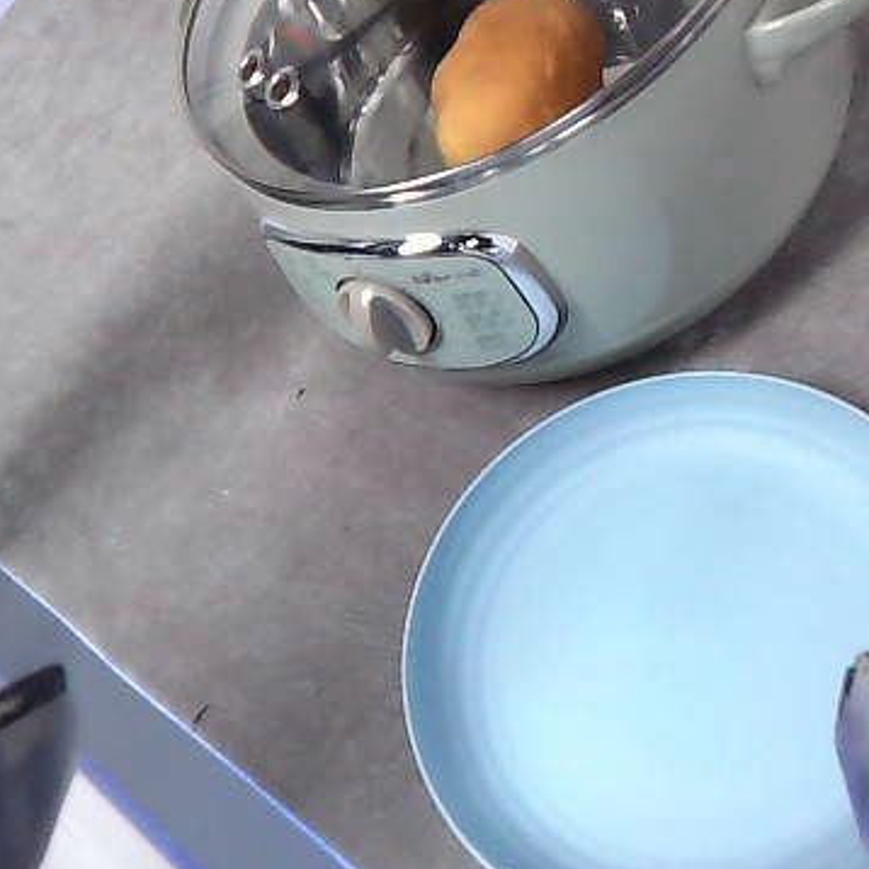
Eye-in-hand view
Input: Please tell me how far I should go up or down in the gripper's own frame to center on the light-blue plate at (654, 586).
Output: down 109 millimeters
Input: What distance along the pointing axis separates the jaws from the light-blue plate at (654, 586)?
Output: 247 millimeters
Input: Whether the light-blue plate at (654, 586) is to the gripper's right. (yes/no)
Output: yes
